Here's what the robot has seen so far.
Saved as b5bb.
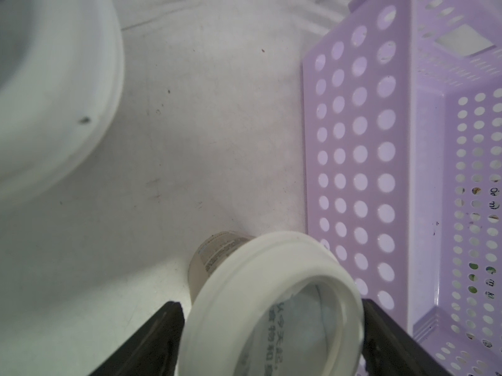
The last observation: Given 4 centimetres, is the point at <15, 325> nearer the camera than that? No.
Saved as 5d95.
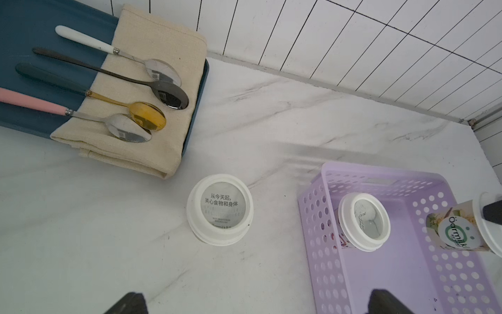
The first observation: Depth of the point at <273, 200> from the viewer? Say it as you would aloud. Fifteen centimetres.
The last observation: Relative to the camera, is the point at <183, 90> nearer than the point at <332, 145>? Yes.
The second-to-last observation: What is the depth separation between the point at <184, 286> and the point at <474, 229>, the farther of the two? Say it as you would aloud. Eleven centimetres.
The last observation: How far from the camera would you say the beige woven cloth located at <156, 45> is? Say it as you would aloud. Thirty-eight centimetres.
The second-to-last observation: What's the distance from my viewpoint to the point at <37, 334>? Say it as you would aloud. Ten centimetres.
